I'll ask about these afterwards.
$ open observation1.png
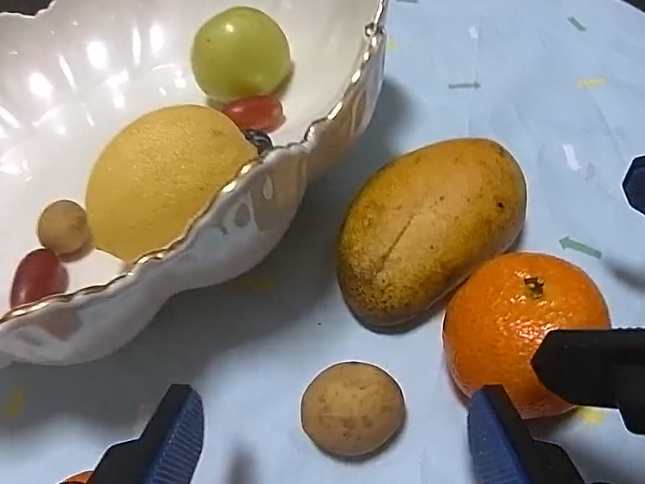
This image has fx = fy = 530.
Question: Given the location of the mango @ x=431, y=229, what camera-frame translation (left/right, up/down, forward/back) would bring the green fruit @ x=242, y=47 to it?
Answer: 7.1 cm to the right / 8.7 cm down / 6.8 cm back

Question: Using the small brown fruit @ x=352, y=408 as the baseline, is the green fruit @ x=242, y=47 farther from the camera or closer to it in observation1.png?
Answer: farther

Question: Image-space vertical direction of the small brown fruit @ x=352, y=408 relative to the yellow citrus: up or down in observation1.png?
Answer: down

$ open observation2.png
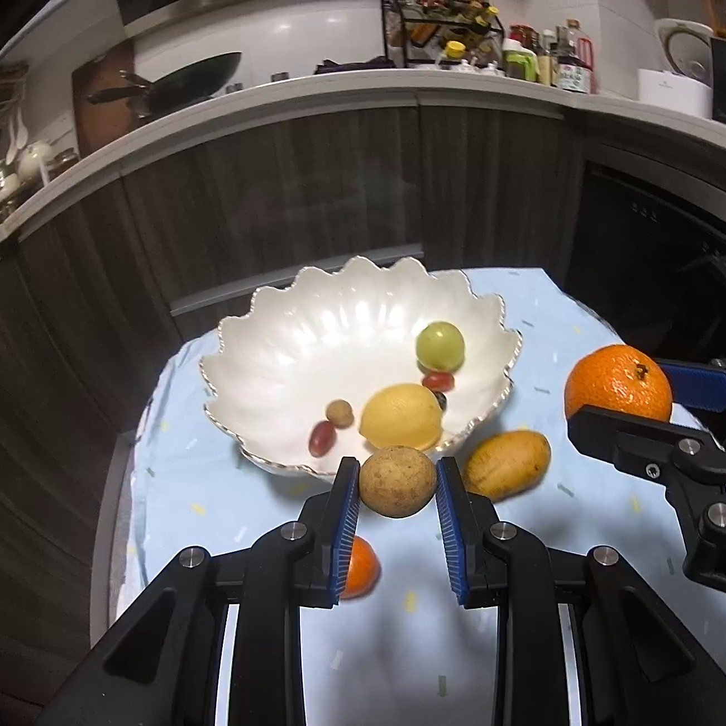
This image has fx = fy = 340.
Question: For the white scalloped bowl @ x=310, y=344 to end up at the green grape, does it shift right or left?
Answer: right

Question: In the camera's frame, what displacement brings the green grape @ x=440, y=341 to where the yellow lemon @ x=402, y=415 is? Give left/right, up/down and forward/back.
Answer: 3.5 cm to the left / 6.0 cm down / 7.2 cm back

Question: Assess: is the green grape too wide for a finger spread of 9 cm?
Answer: no

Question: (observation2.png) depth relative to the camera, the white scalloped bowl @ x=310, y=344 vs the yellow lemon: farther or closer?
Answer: farther

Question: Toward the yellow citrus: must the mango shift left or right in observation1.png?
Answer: left

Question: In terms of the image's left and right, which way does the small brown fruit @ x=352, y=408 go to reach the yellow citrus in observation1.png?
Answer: left

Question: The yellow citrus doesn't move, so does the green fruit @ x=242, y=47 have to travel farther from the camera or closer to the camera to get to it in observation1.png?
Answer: closer

